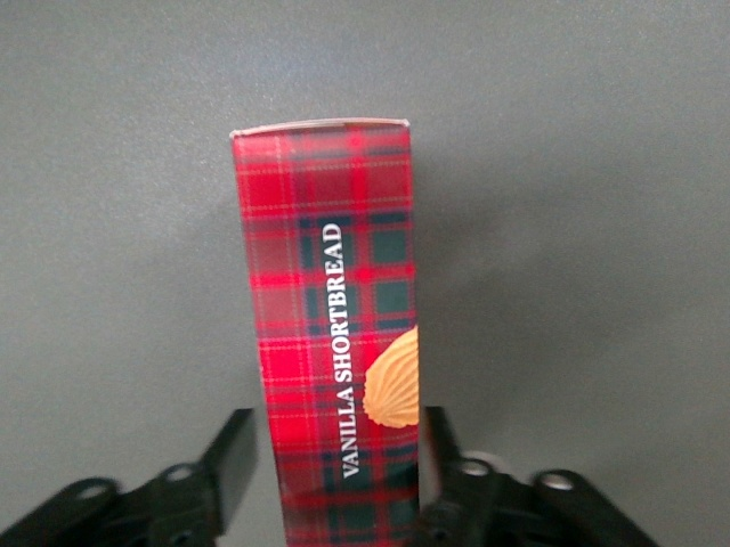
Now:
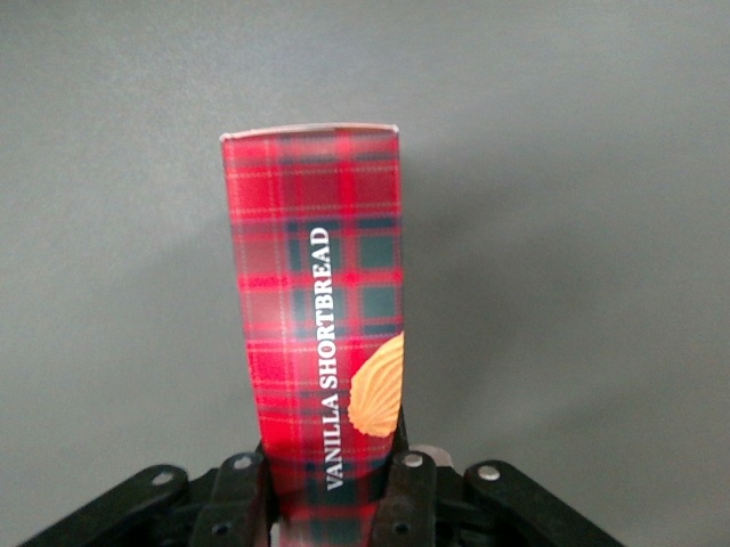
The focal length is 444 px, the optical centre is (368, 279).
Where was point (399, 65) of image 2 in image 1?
[446, 40]
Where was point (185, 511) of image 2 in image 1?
on the gripper
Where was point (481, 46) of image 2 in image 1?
[553, 16]
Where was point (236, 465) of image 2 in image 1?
on the gripper
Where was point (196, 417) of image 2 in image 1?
hidden
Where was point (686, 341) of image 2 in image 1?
out of view
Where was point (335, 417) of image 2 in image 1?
moved
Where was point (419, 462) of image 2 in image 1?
on the gripper
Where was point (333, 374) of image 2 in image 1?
moved
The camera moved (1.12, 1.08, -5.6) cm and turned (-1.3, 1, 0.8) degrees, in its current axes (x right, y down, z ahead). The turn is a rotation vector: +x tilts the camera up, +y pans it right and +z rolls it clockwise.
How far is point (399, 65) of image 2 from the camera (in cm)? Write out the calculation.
In image 1: (446, 40)
Lens distortion: small
With the camera's turn undone = (446, 40) rotated by (1.3, -1, -0.8) degrees = (436, 27)
Parallax in y = 27 - 65 = -38 px
Pixels from centre = 27 - 279 = -252 px
Depth = (focal length × move down - pixels from centre × move ahead) / parallax = (444 × 1.08 - (-252) × (-5.6)) / (-38) = (479.52 - 1411.2) / (-38) = -931.68 / (-38) = 24.5 cm
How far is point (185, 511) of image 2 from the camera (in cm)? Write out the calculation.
In image 1: it moves with the camera, so can't triangulate
Estimated depth ≈ 10.4 cm
